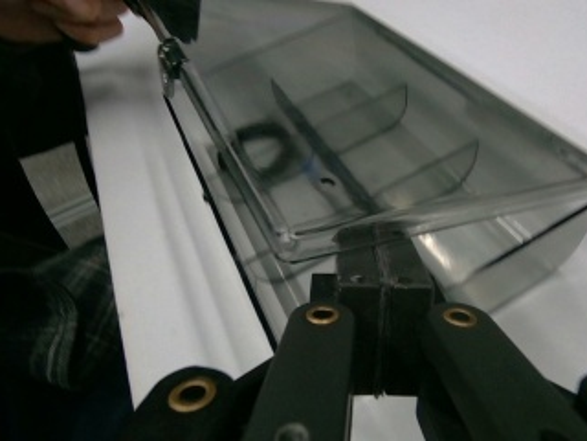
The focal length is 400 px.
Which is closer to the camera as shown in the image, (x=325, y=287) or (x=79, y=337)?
(x=325, y=287)

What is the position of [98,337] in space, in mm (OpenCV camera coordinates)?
(-147, 88, 315)

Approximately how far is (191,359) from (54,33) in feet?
0.854

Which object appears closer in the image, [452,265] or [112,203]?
[452,265]

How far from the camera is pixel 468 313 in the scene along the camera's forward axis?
0.068 m

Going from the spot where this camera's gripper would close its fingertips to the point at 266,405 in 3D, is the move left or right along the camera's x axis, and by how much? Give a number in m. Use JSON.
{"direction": "left", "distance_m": 0.022}

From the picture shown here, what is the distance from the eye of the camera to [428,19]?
0.298 m

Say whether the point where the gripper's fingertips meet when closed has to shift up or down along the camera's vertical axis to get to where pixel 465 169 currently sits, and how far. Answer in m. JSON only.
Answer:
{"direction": "up", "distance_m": 0.032}

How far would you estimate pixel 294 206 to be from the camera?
21.2cm

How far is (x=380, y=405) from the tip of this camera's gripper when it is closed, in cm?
7.1

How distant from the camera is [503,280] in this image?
137 mm

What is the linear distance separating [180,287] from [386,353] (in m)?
0.147

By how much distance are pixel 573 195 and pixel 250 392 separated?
122mm

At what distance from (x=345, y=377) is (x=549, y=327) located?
131 mm

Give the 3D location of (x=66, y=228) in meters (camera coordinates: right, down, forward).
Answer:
(-0.680, 0.025, 1.261)

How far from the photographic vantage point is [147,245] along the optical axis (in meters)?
0.223

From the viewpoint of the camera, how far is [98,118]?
12.52 inches

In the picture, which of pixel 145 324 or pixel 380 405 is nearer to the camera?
pixel 380 405

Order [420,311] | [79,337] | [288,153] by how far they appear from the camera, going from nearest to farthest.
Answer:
[420,311] < [288,153] < [79,337]

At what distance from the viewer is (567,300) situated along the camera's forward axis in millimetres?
150

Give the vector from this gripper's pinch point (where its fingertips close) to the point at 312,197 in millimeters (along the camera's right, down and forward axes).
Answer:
(-8, -19, 102)

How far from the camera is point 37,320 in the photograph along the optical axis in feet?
0.935

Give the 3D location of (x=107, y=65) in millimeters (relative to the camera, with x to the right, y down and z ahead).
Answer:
(-167, -140, 374)

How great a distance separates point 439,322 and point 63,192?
1.538 metres

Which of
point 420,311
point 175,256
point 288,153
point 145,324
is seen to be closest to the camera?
point 420,311

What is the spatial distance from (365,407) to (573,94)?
8.13 inches

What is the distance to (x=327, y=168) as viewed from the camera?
22.4 centimetres
